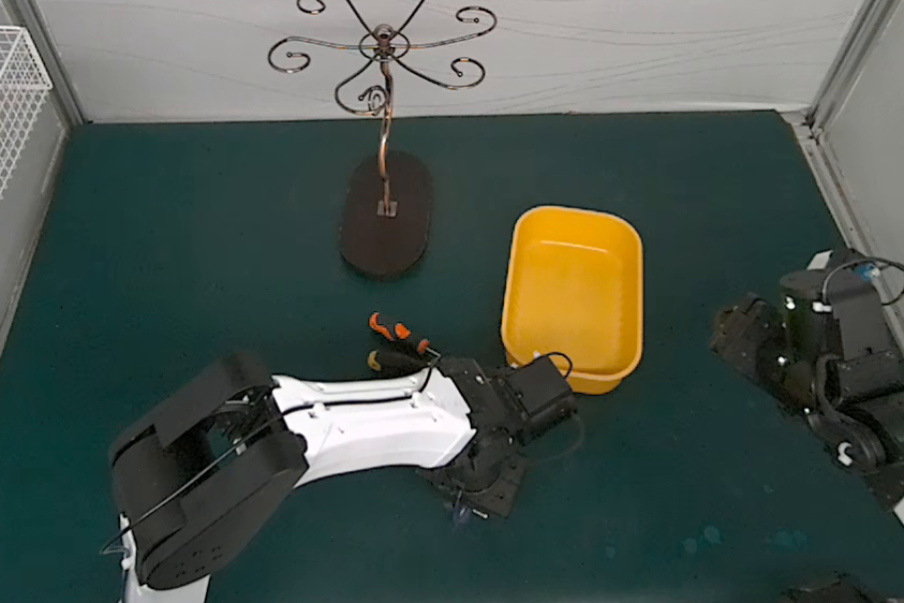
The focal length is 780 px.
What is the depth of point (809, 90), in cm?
124.0
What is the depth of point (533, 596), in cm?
80.0
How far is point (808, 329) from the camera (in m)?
0.59
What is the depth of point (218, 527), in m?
0.46
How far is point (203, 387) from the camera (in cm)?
50.9
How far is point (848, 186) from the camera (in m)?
1.22
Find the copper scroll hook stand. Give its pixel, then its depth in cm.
(367, 89), 79.8 cm
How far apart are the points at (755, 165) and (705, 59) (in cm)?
18.0
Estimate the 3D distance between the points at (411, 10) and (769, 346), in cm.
51.4
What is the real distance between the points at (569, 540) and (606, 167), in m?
0.55
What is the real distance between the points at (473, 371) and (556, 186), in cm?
54.7
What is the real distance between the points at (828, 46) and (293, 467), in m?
1.06
